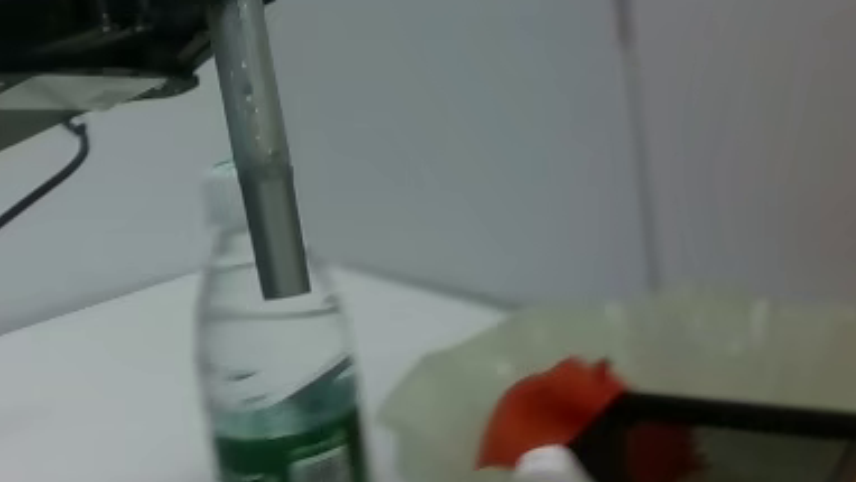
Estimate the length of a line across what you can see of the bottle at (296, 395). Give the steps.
Real size: about 5.7 cm
Opposite edges: (207, 410), (357, 385)
Apparent size = sqrt((357 - 207)^2 + (410 - 385)^2) = 152 px
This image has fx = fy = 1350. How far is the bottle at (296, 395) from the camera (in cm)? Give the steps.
Distance = focal length * real size / apparent size = 1350 * 5.7 / 152 = 50.6 cm
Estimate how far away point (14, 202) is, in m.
1.007
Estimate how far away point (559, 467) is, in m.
0.349
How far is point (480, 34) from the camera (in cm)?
80.4
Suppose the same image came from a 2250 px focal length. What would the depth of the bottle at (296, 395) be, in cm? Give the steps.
Distance = focal length * real size / apparent size = 2250 * 5.7 / 152 = 84.4 cm
